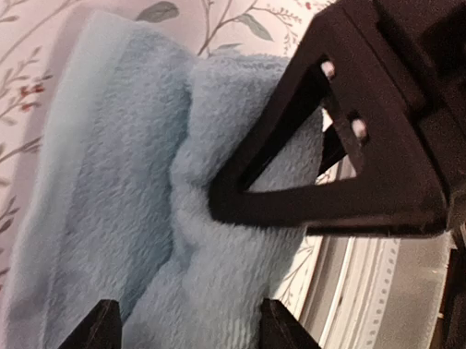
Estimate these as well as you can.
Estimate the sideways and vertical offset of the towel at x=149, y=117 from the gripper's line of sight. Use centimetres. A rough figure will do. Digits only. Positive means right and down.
(-2, -5)
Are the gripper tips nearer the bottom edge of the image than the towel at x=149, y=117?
yes
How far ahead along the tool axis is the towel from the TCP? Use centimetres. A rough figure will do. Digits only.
6
